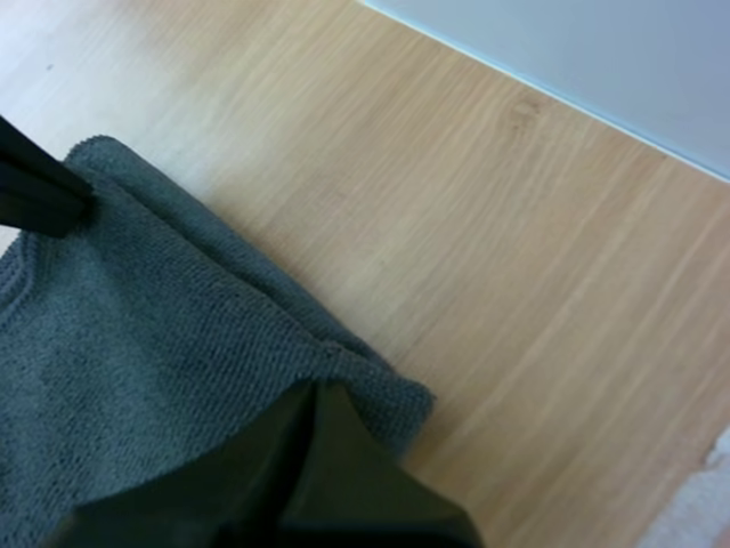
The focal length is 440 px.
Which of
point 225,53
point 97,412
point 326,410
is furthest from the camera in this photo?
point 225,53

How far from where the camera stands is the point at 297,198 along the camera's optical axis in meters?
0.175

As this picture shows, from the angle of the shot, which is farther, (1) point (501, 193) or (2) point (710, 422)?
(1) point (501, 193)

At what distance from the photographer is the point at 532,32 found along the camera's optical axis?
0.525 feet

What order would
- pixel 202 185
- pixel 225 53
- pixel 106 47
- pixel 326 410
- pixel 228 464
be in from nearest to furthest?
pixel 228 464
pixel 326 410
pixel 202 185
pixel 225 53
pixel 106 47

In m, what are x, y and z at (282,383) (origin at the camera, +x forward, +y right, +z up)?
(0.122, -0.024, -0.029)

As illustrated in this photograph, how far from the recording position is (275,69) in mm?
198

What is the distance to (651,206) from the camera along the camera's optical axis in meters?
0.139

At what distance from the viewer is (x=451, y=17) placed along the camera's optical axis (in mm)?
173

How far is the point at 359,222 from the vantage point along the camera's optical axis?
16.4 centimetres

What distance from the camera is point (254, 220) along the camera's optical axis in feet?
0.580

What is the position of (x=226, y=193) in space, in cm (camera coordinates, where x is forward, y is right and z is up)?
(18.5, -6.0, 3.5)

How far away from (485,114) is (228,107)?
0.373ft

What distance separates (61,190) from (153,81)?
0.099 meters

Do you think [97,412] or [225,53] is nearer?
[97,412]

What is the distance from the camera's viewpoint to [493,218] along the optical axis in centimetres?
15.1

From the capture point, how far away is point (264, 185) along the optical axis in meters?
0.181

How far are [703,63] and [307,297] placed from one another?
0.493 feet

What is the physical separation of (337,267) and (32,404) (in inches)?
4.44

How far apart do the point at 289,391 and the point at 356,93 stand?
13.0cm

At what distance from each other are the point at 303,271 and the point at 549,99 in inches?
4.29

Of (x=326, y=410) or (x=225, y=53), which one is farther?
(x=225, y=53)

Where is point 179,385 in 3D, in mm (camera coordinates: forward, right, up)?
(132, -57, -32)
